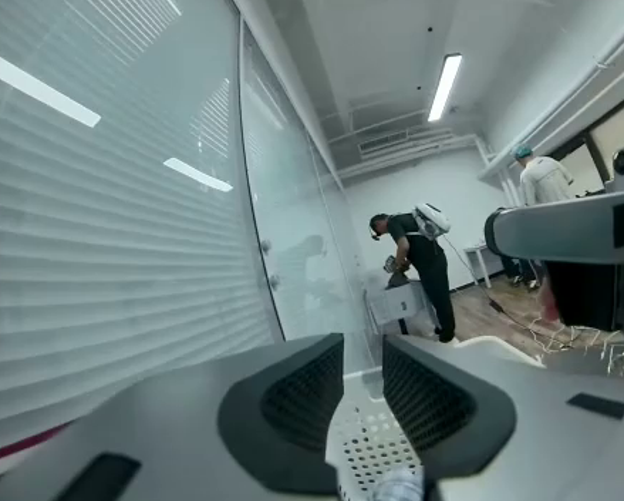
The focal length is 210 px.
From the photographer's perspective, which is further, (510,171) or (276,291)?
(510,171)

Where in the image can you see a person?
(421, 266)

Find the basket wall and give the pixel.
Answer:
(363, 444)

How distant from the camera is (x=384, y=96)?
2.974 m

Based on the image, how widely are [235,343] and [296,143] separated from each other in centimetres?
135.6

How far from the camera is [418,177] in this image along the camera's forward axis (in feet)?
13.627

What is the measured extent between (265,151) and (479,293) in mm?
4015

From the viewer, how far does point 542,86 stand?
1.482 m

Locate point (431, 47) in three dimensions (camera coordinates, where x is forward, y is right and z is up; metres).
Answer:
(1.966, 1.516, 2.914)

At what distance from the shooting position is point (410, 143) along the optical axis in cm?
384.1

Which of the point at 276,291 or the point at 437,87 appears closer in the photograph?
the point at 276,291

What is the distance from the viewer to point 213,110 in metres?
0.522

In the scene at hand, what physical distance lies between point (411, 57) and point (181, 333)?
3799mm

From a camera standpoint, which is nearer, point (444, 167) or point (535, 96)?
point (535, 96)

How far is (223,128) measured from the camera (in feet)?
1.836

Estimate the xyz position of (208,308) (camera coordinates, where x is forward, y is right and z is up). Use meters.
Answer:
(0.382, -0.188, -0.103)

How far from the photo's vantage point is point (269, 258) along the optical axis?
2.090ft

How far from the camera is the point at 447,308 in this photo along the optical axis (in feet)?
6.041

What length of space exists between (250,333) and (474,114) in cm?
550.1
